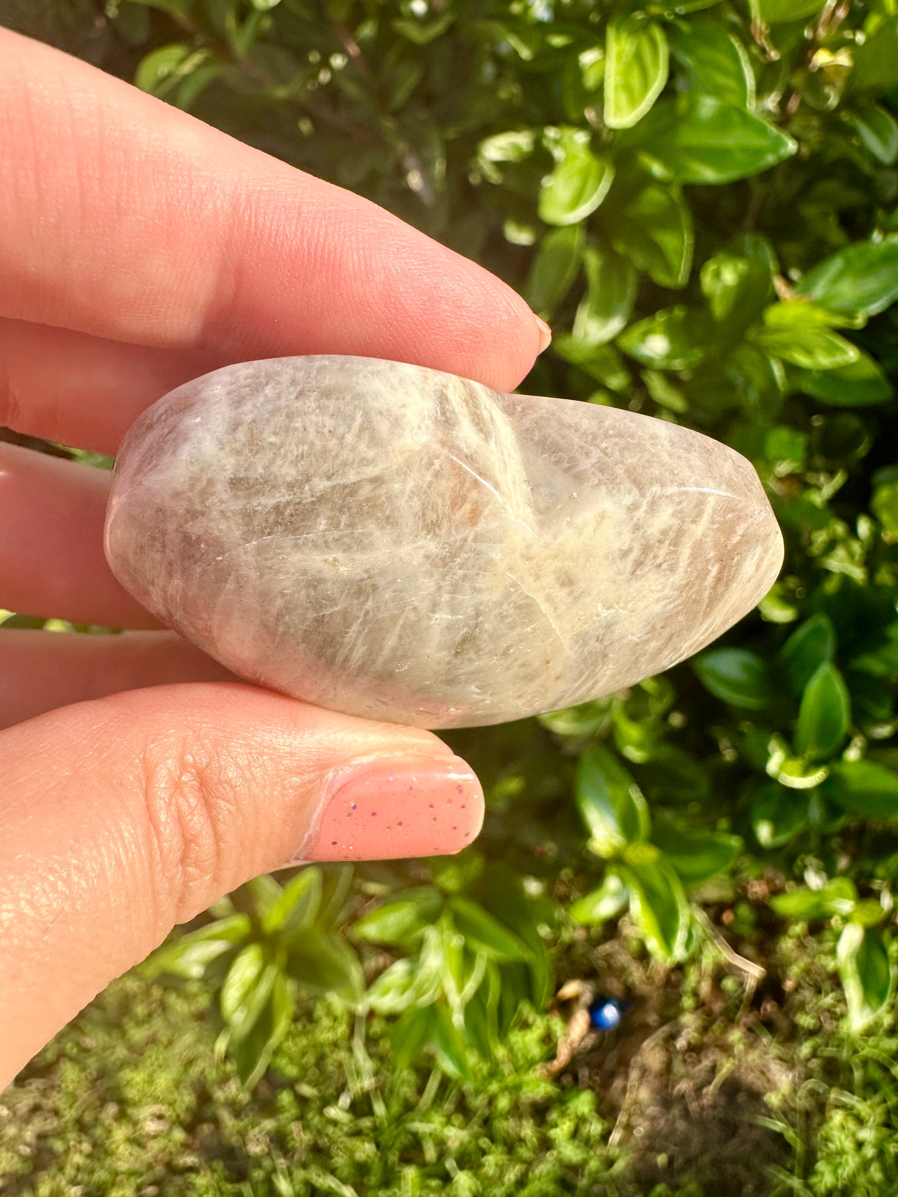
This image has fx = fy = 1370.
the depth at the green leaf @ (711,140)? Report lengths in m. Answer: 0.373 m
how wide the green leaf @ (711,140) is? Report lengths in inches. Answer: 0.9 in
